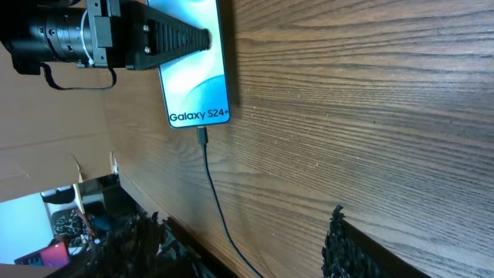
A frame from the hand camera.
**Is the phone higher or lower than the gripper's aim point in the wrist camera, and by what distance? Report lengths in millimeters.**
15 millimeters up.

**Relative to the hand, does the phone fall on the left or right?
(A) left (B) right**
A

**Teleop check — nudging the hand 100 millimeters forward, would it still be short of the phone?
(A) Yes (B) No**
A

